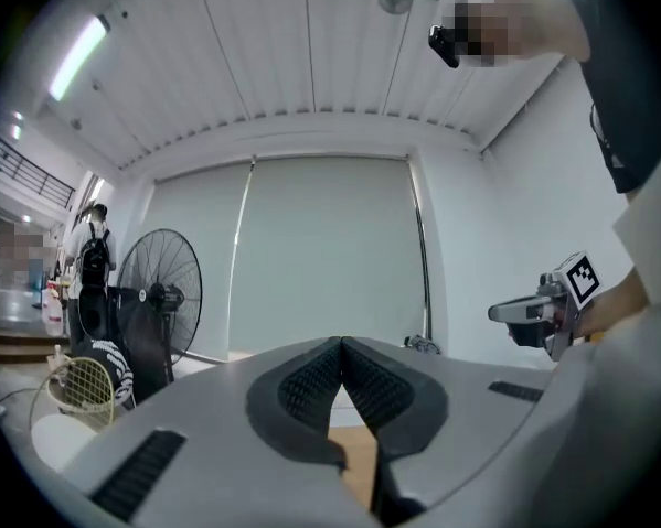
Looking through the camera, the spot at pixel (308,152) is about 1.50 m away.
From the look of it, the spot at pixel (452,226) is 1.19 m from the camera.
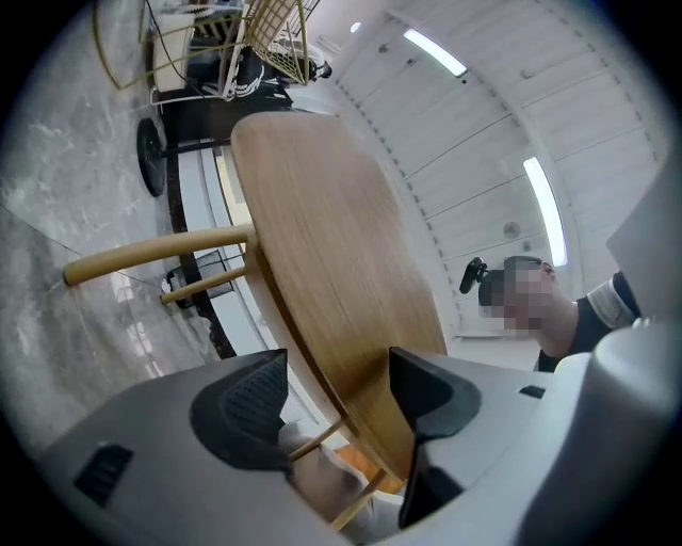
Looking through the camera, the spot at pixel (464,191) is about 1.67 m away.
From the look of it, the spot at pixel (451,141) is 1.46 m from the camera.
